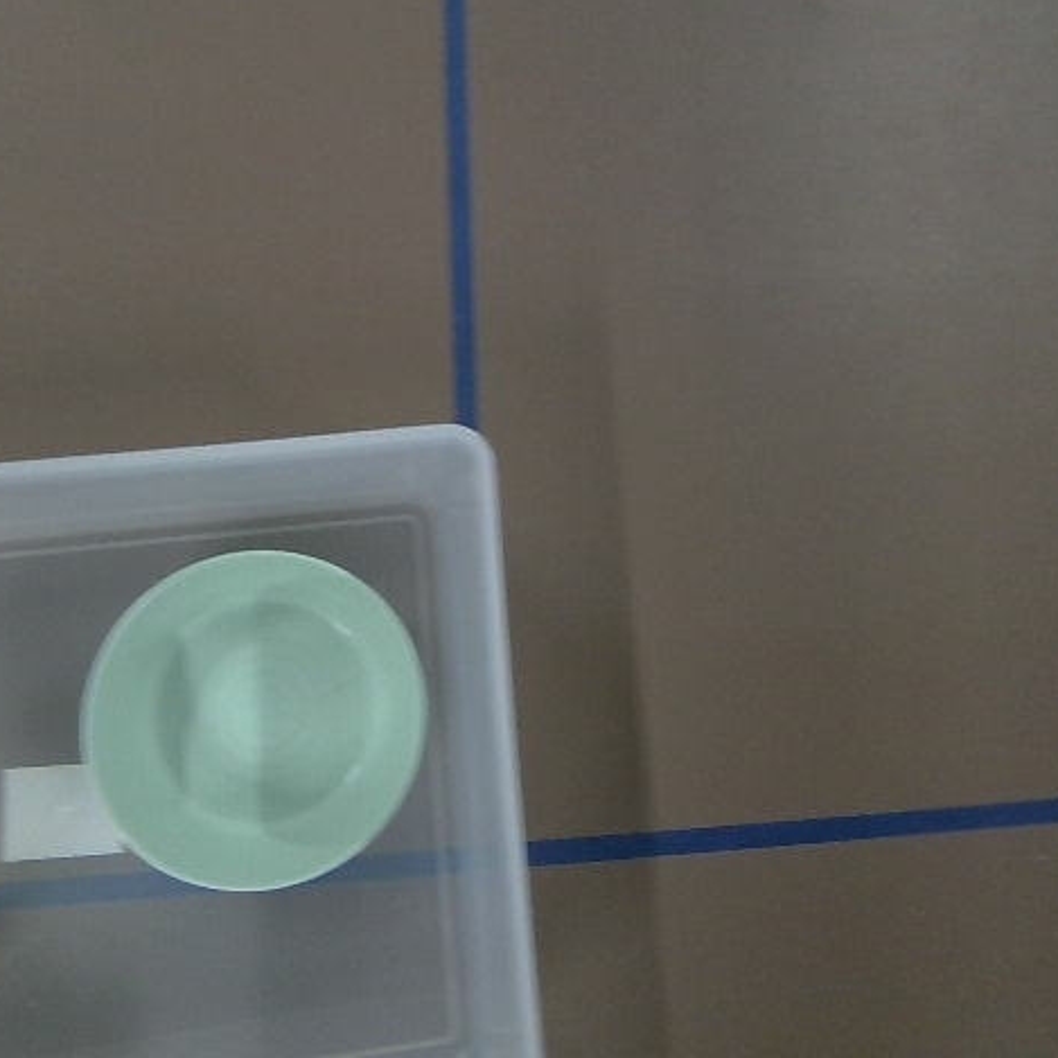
Query: In a right-to-left scan of the image, is the green bowl at pixel column 253, row 707 met before or after the midpoint?
Result: after
Query: Which side of the green bowl at pixel column 253, row 707 would you tap to send it away from the middle of the picture, left or right?
Result: right
